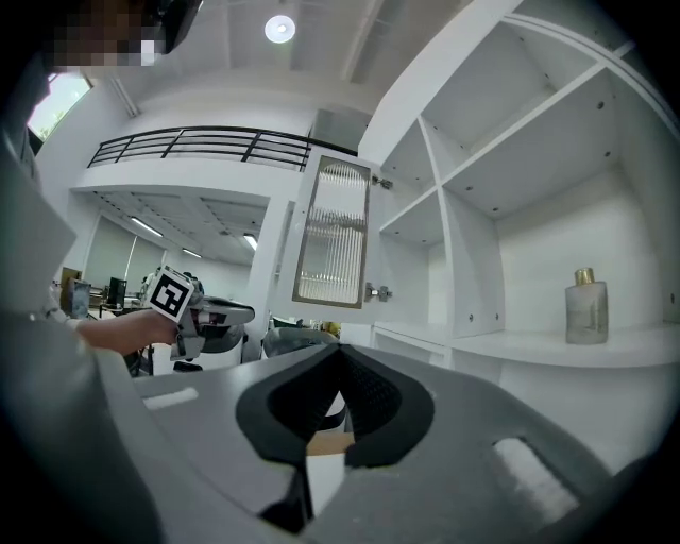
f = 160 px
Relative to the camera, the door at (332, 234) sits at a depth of 0.50 m.
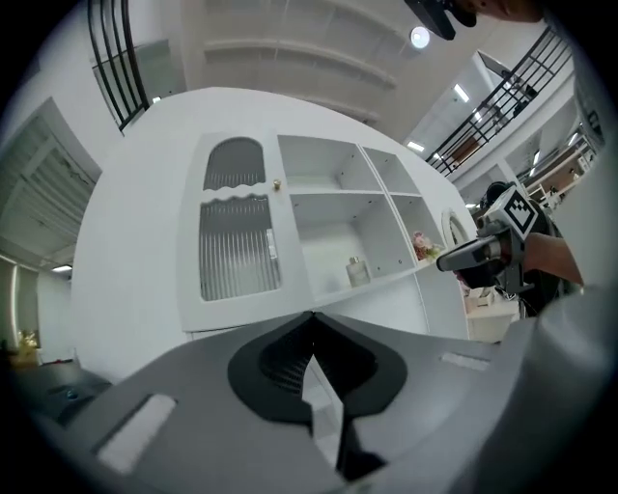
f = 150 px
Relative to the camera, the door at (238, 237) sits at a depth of 0.33 m.
